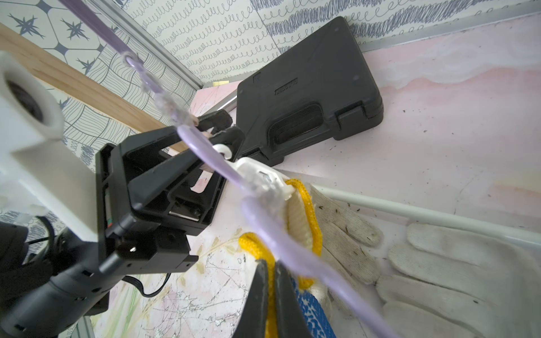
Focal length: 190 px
The point at [397, 287] sits 0.198m from the camera.
The point at [482, 200] has a depth from the camera of 0.188m.
The camera is separated from the point at [50, 187] by 0.092m.
The point at [88, 35] is at a depth of 0.487m.
The point at [483, 33] has a depth from the camera of 0.243m.
